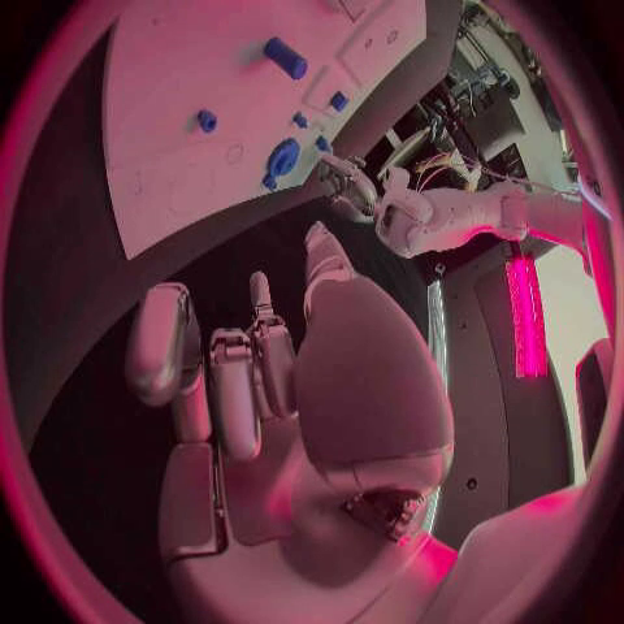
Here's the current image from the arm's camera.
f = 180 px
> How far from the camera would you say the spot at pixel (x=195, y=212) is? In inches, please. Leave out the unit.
7.4
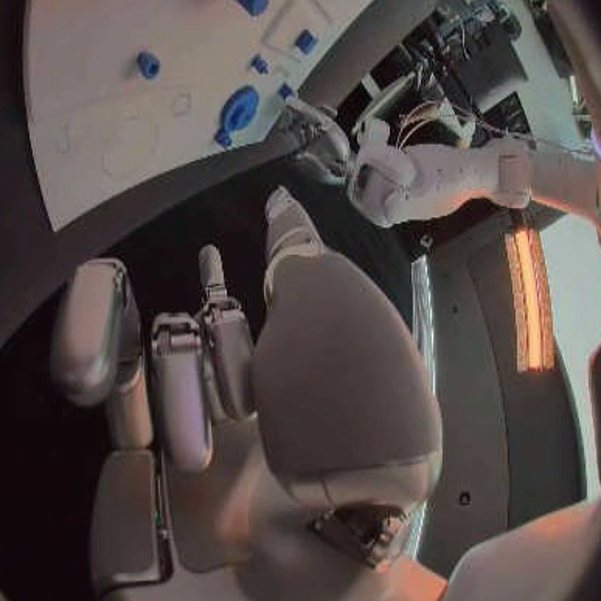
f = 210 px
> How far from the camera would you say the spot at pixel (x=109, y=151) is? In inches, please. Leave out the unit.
4.3
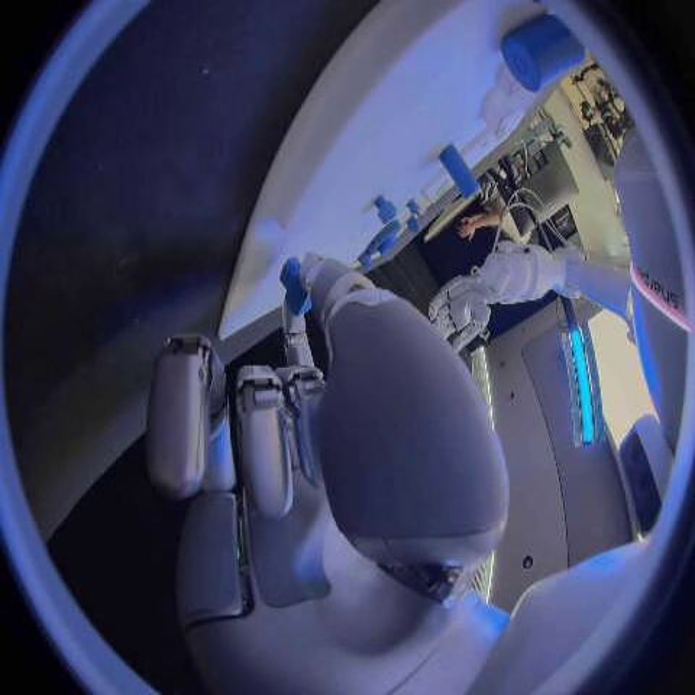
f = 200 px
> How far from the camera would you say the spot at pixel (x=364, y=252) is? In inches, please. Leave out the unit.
11.1
